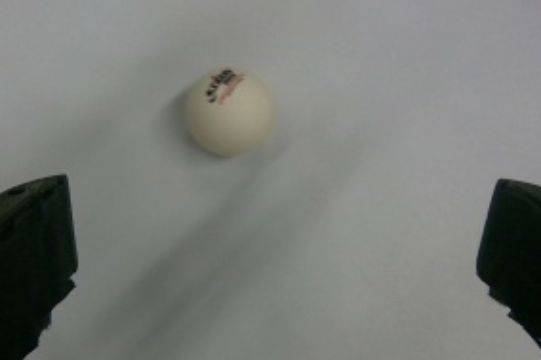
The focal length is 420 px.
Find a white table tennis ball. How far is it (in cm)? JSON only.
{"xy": [227, 105], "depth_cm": 17.1}
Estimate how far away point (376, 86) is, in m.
0.219
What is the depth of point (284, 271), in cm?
19.6
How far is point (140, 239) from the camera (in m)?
0.194
